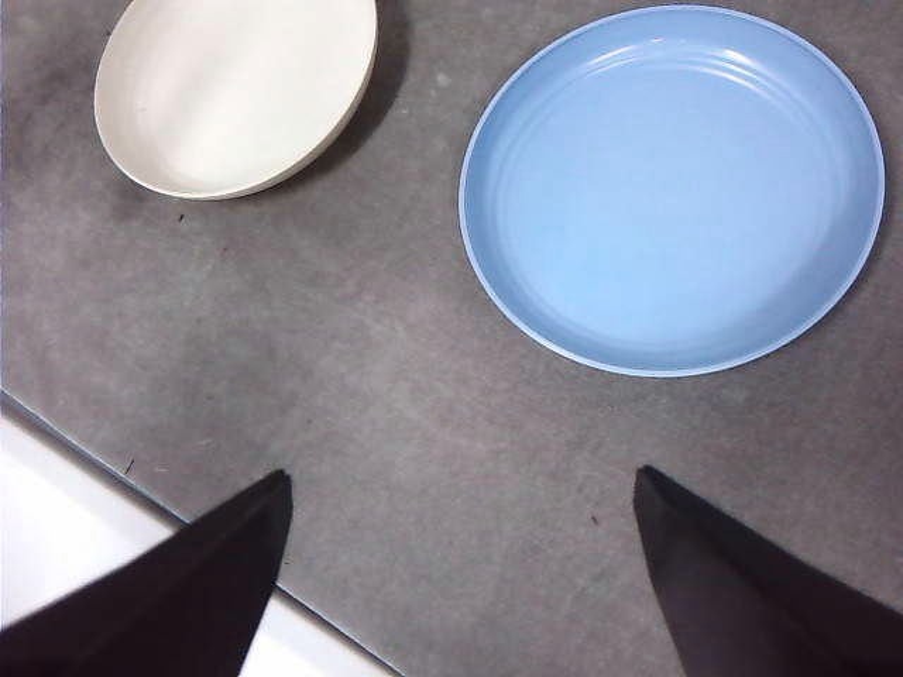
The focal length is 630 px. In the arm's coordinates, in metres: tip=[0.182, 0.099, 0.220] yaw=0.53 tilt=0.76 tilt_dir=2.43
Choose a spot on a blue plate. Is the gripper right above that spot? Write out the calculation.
Blue plate: pixel (672, 177)
Where the gripper would land: (582, 533)
Offset right in the picture ~ 0.057 m
Offset up in the picture ~ 0.181 m
Picture right, in the arm's axes = (cos(yaw), sin(yaw)) = (cos(0.53), sin(0.53)) = (0.863, 0.506)
Picture up, in the arm's axes = (-sin(yaw), cos(yaw)) = (-0.506, 0.863)
Move = offset right * picture right + offset up * picture up = 0.057 * (0.863, 0.506) + 0.181 * (-0.506, 0.863) = (-0.042, 0.185) m
New position = tip + move = (0.182, 0.099) + (-0.042, 0.185) = (0.140, 0.284) m
Distance to move = sqrt((-0.042)**2 + 0.185**2) = 0.190 m
Lined up (within 0.02 m)? 0.190 >= 0.02, so no
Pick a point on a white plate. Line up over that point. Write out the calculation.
White plate: pixel (220, 95)
Where the gripper would land: (582, 533)
Offset right in the picture ~ -0.225 m
Offset up in the picture ~ 0.283 m
Picture right, in the arm's axes = (cos(yaw), sin(yaw)) = (cos(0.53), sin(0.53)) = (0.863, 0.506)
Picture up, in the arm's axes = (-sin(yaw), cos(yaw)) = (-0.506, 0.863)
Move = offset right * picture right + offset up * picture up = -0.225 * (0.863, 0.506) + 0.283 * (-0.506, 0.863) = (-0.337, 0.130) m
New position = tip + move = (0.182, 0.099) + (-0.337, 0.130) = (-0.155, 0.229) m
Distance to move = sqrt((-0.337)**2 + 0.130**2) = 0.361 m
Lined up to begin with (within 0.02 m)? 0.361 >= 0.02, so no
